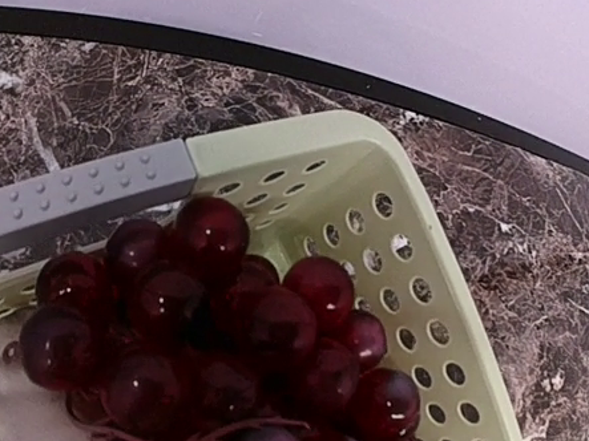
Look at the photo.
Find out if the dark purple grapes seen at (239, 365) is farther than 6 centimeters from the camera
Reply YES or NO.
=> YES
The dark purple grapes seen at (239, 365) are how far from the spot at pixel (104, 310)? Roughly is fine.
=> Taking depth into account, the spot at pixel (104, 310) and the dark purple grapes seen at (239, 365) are 3 centimeters apart.
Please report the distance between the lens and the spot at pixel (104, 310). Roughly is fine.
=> Judging by eye, the spot at pixel (104, 310) is 10 centimeters from the camera.
